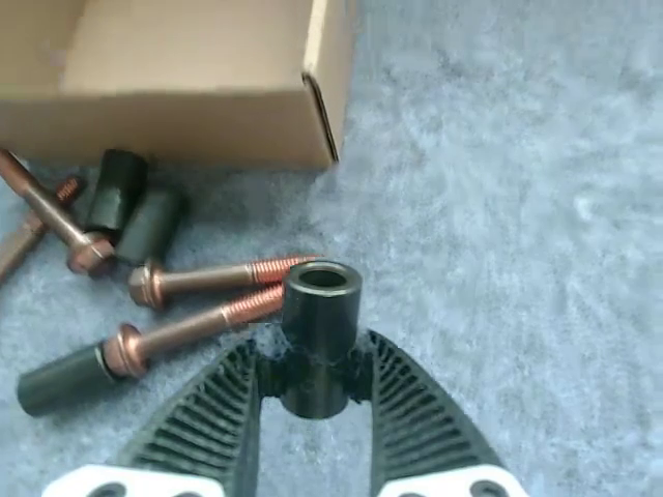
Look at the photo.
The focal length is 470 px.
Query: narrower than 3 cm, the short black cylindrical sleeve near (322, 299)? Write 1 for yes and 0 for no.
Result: 1
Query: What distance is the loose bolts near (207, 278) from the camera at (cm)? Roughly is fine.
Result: 18
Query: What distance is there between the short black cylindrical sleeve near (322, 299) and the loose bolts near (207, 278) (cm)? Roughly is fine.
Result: 9
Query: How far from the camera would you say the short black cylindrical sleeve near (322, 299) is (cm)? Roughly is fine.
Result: 10
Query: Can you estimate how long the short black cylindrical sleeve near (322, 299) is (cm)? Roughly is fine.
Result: 4
